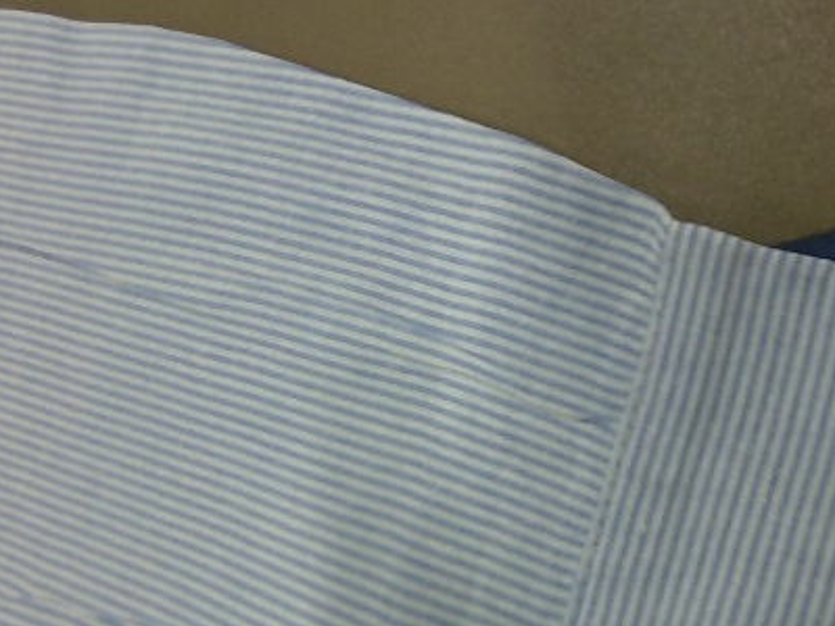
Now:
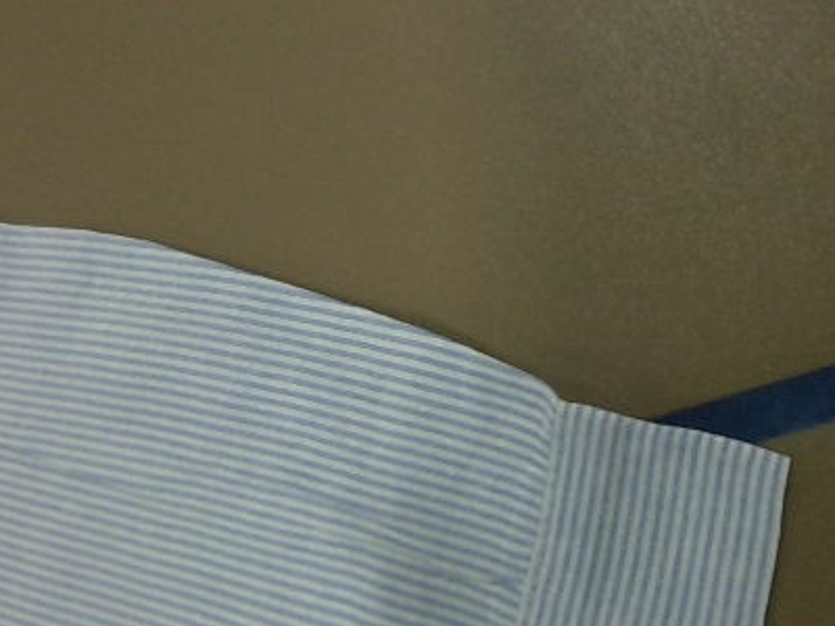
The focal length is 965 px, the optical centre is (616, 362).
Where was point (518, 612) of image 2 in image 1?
[611, 453]
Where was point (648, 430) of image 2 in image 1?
[771, 258]
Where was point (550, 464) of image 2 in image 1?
[656, 291]
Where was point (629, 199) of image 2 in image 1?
[763, 1]
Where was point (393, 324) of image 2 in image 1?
[487, 134]
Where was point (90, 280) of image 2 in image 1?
[154, 80]
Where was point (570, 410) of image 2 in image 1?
[684, 231]
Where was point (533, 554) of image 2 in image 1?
[632, 390]
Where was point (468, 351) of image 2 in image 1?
[570, 166]
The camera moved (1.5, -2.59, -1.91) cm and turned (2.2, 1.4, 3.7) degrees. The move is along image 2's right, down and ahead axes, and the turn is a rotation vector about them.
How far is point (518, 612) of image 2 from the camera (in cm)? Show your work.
In image 1: (611, 453)
Lens distortion: small
With the camera's turn undone = (611, 453) rotated by (-2.2, -1.4, -3.7) degrees = (594, 491)
Disparity in y = 491 − 612 = -121 px
Pixels from centre = 491 − 362 = 129 px
Depth = (focal length × move down − pixels from centre × move ahead) ÷ disparity = (965 × (-2.59) − 129 × (-1.91)) ÷ (-121) = (-2499.35 − (-246.39)) ÷ (-121) = -2252.96 ÷ (-121) = 18.6 cm
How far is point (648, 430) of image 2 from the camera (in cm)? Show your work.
In image 1: (771, 258)
Lens distortion: small
With the camera's turn undone = (771, 258) rotated by (-2.2, -1.4, -3.7) degrees = (741, 287)
Disparity in y = 287 − 430 = -143 px
Pixels from centre = 287 − 362 = -75 px
Depth = (focal length × move down − pixels from centre × move ahead) ÷ disparity = (965 × (-2.59) − (-75) × (-1.91)) ÷ (-143) = (-2499.35 − 143.25) ÷ (-143) = -2642.6 ÷ (-143) = 18.5 cm
